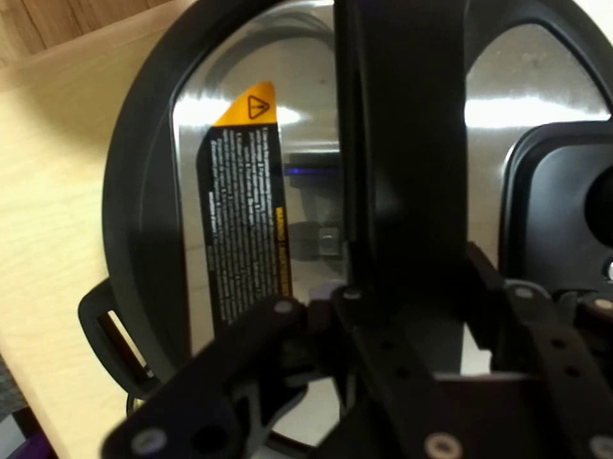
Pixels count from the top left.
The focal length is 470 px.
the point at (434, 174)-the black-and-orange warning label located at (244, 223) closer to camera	The point at (434, 174).
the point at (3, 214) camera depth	0.500 meters.
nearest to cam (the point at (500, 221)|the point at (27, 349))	The point at (500, 221).
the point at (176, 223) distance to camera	0.193 meters.
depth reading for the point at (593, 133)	0.190 meters.
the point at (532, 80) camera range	0.186 meters.
